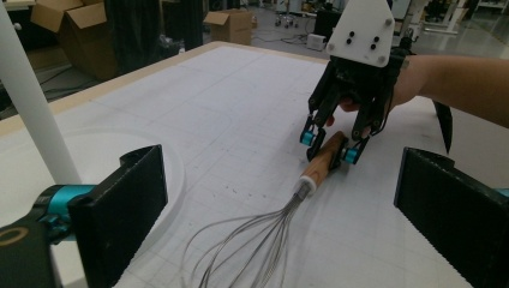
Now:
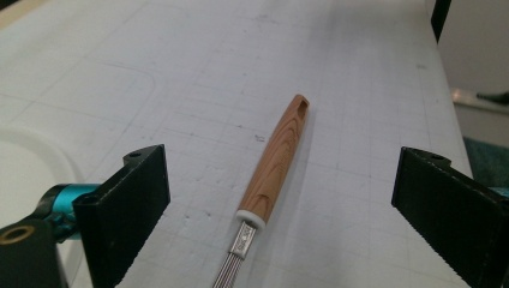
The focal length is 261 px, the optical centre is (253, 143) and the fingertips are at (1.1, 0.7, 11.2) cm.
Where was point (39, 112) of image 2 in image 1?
[157, 126]
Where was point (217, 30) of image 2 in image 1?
[275, 97]
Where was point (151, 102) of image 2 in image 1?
[228, 131]
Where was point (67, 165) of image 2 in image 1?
[177, 154]
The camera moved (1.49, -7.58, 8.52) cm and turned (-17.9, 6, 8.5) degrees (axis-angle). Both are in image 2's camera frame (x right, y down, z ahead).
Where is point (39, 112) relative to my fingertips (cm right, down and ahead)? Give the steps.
Same point in image 1: (157, 126)
Lens distortion: small
Corrected for the turn = (157, 126) rotated by (17.9, -6, -8.5) degrees = (109, 56)
Shift in x = 109 - 39 = 70 px
Pixels from centre = 109 - 253 = -144 px
Depth = (focal length × move right - pixels from centre × move ahead) / shift = (261 × 1.49 - (-144) × 8.52) / 70 = (388.89 - (-1226.88)) / 70 = 1615.77 / 70 = 23.1 cm
Right of the camera ≈ -19.2 cm
Down from the camera ≈ -2.8 cm
Offset = (right, down, depth) - fingertips = (-19.2, -2.8, 23.1) - (1.1, 0.7, 11.2) = (-20.3, -3.5, 11.9) cm
Between the fingers? no
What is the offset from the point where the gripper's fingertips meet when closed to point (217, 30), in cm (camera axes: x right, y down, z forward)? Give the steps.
Same point in image 1: (275, 97)
Lens distortion: small
Corrected for the turn = (275, 97) rotated by (17.9, -6, -8.5) degrees = (234, 4)
Shift in y = 4 - 30 = -26 px
Pixels from centre = 4 - 143 = -139 px
Depth = (focal length × move down - pixels from centre × move ahead) / shift = (261 × (-7.58) - (-139) × 8.52) / (-26) = (-1978.38 - (-1184.28)) / (-26) = -794.1 / (-26) = 30.5 cm
Right of the camera = (x - centre x) × depth / focal length = (217 - 253) × 30.5 / 261 = -4.2 cm
Down from the camera = (y - centre y) × depth / focal length = (30 - 143) × 30.5 / 261 = -13.2 cm
Offset = (right, down, depth) - fingertips = (-4.2, -13.2, 30.5) - (1.1, 0.7, 11.2) = (-5.3, -13.9, 19.3) cm
Between the fingers? no
